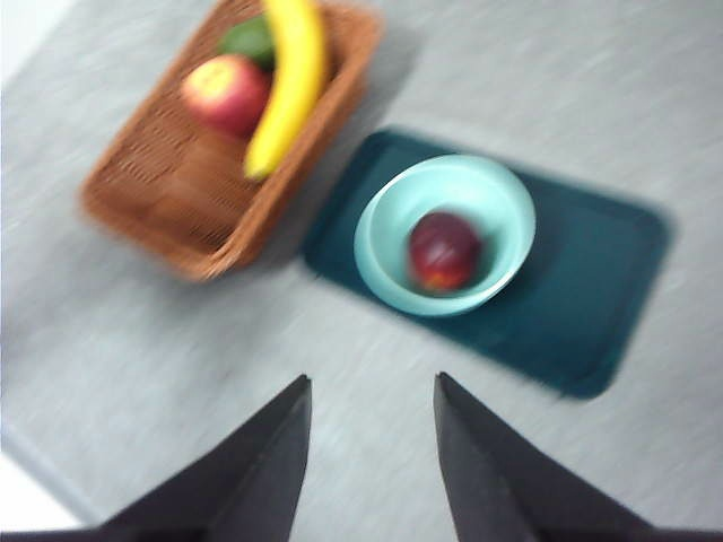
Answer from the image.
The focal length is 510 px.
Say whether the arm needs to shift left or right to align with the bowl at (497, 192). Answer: right
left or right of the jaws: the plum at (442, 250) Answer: right
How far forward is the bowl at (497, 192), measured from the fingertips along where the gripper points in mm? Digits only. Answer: 272
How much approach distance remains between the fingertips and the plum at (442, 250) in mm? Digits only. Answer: 234
